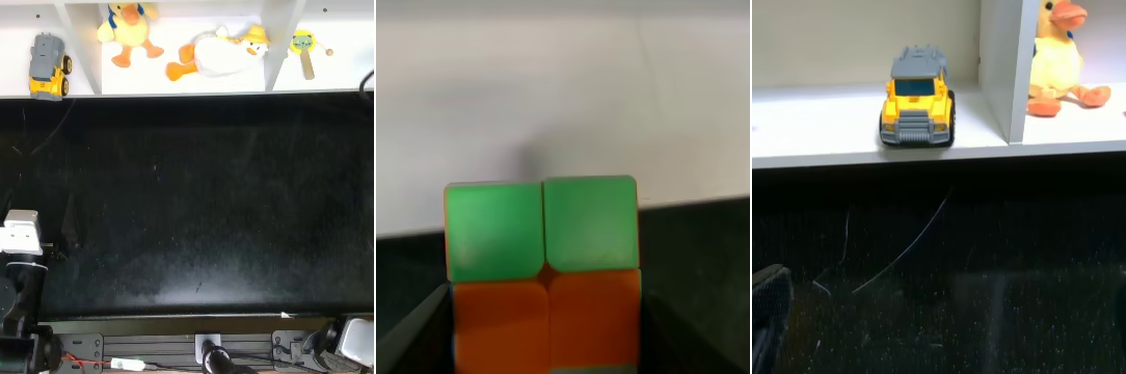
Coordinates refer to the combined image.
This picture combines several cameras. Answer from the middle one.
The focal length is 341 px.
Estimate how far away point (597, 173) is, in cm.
21.9
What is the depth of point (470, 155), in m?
0.21
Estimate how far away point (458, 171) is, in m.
0.20
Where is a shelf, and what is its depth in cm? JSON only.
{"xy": [529, 93], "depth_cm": 22.6}
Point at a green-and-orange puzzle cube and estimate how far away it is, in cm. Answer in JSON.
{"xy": [538, 244], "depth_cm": 8.2}
